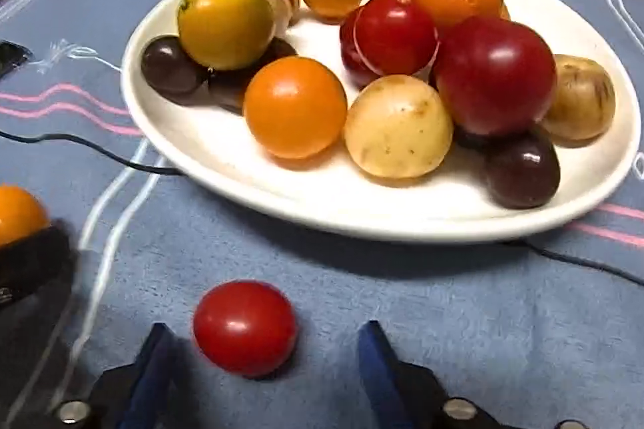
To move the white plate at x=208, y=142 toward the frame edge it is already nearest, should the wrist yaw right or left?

right

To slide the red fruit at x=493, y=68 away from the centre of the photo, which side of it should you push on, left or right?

left

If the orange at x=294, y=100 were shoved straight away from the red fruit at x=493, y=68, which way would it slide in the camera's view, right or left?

left

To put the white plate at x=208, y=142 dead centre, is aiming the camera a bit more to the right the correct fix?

no

